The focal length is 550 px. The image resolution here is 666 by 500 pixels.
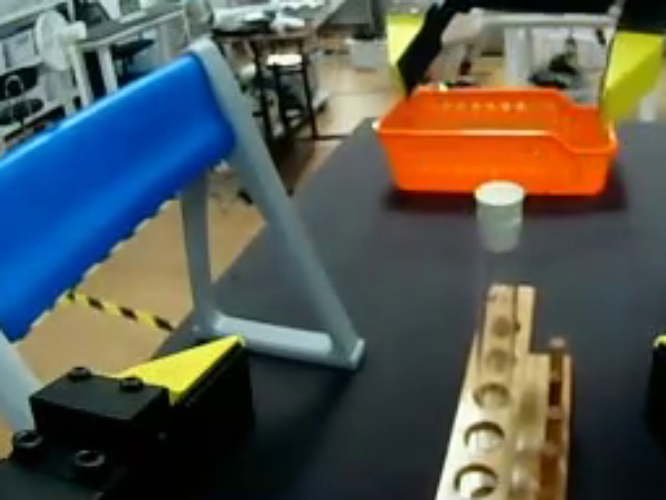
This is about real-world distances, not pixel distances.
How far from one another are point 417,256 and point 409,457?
252 mm

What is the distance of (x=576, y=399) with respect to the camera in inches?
15.06

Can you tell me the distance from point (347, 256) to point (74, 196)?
0.378 m

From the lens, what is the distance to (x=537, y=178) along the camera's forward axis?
0.622 metres

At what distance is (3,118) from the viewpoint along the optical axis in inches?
104.67

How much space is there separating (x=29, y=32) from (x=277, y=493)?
15.360ft

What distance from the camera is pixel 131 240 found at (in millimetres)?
2343

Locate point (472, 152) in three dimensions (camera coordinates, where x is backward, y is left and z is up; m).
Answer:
(-0.629, -0.164, 0.114)

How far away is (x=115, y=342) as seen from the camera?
1.761 meters

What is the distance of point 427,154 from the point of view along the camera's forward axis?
65.4 cm

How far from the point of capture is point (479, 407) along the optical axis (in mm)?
300

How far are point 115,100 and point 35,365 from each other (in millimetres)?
1760

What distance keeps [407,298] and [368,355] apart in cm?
8.3

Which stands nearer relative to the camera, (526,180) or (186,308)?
(526,180)

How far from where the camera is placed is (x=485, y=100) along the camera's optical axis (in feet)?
2.392

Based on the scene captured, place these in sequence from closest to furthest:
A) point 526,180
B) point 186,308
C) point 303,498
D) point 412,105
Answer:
1. point 303,498
2. point 526,180
3. point 412,105
4. point 186,308

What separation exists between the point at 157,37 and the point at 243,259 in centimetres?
452.1

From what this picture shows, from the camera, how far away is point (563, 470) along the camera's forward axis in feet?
1.034

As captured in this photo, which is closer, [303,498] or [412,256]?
[303,498]

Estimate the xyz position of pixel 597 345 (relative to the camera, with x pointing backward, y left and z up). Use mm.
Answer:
(-423, -215, -87)

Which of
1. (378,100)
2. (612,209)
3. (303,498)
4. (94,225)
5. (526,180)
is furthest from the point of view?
(378,100)

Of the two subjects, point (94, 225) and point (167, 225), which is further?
point (167, 225)

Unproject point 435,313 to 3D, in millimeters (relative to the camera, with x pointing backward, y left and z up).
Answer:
(-502, -93, -60)
